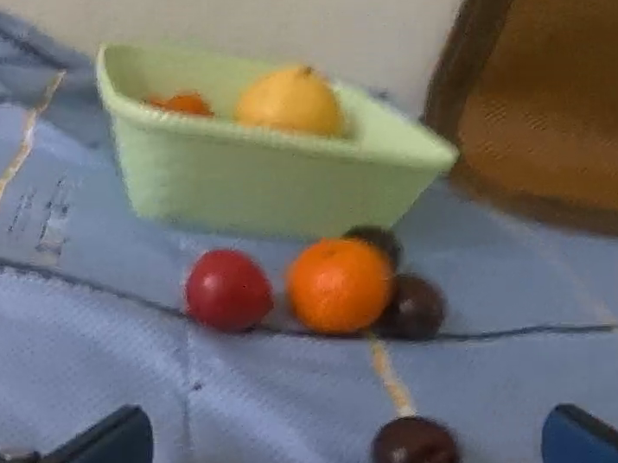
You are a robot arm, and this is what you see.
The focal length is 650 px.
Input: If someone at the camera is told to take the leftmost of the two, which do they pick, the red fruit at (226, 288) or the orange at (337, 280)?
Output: the red fruit
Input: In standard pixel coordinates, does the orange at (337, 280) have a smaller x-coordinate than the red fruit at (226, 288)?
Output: no
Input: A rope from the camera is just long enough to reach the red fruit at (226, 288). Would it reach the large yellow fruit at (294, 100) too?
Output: no
